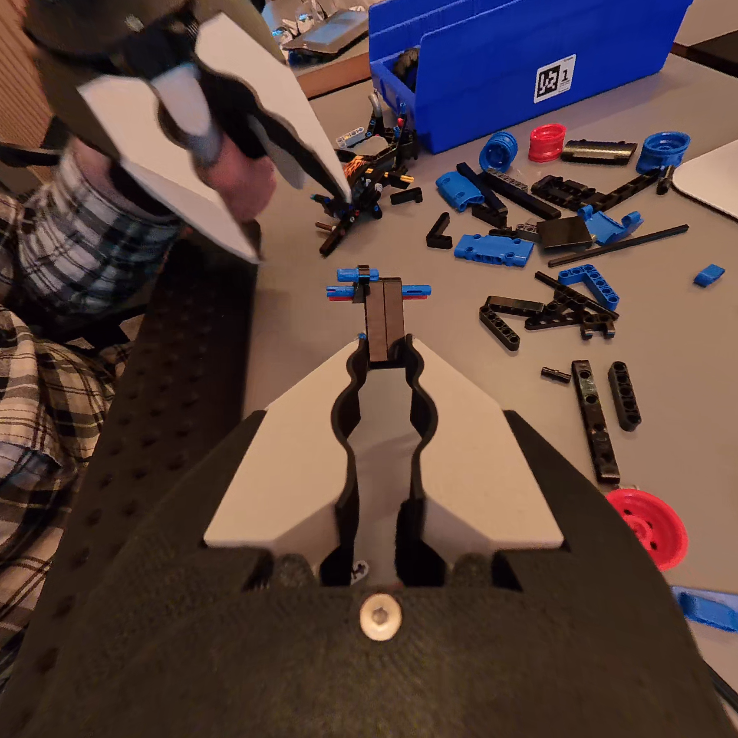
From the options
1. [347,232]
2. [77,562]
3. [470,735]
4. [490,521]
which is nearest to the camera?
[470,735]

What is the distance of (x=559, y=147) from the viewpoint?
326 mm

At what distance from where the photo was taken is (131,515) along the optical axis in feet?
0.653

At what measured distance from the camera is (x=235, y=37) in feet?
0.536

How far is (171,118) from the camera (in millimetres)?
164

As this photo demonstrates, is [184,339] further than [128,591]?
Yes

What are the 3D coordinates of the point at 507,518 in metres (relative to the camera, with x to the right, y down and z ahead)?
(0.027, 0.029, 0.065)

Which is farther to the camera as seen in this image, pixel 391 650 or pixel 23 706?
pixel 23 706

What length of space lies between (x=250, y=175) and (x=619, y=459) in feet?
0.849

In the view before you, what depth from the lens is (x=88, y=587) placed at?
0.181 meters

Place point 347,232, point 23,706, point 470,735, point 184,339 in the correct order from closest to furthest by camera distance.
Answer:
point 470,735, point 23,706, point 184,339, point 347,232

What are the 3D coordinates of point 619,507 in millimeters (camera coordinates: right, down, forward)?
(109, 60, 145)

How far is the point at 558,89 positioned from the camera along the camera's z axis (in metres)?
0.366

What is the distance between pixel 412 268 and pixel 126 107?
0.197m

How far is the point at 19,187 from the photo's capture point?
2120 millimetres

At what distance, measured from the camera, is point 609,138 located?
12.89 inches

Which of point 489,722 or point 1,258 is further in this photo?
point 1,258

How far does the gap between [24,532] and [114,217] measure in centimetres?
25.1

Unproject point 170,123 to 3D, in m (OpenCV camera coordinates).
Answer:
(-0.088, -0.110, 0.165)

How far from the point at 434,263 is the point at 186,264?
24.3 cm

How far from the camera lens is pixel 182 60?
0.176 metres

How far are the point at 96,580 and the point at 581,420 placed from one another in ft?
0.869

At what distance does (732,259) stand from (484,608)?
293mm
